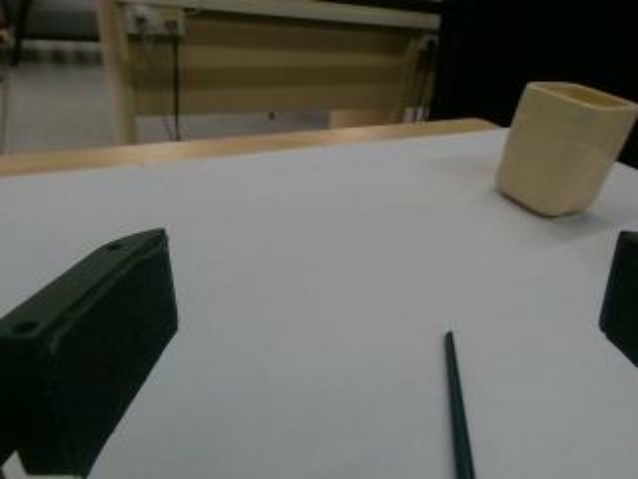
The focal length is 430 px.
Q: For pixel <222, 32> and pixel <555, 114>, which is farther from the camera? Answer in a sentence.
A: Of the two, pixel <222, 32> and pixel <555, 114>, the farther is pixel <222, 32>.
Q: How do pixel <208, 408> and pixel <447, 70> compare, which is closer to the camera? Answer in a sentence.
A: Comparing pixel <208, 408> and pixel <447, 70>, the smaller distance from the camera belongs to pixel <208, 408>.
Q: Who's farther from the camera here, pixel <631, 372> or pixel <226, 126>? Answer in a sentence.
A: Out of pixel <631, 372> and pixel <226, 126>, the one further from the camera is pixel <226, 126>.
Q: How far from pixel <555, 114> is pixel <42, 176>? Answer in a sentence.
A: The vector from pixel <42, 176> to pixel <555, 114> has a length of 44.2 centimeters.
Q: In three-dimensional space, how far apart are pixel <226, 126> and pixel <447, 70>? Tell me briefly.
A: Straight-line distance, pixel <226, 126> to pixel <447, 70>: 137.2 centimeters.
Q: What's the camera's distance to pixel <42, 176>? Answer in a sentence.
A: Relative to the camera, pixel <42, 176> sits at a depth of 36.7 centimeters.
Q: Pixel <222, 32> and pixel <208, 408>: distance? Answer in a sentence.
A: distance from pixel <222, 32> to pixel <208, 408> is roughly 153.8 centimeters
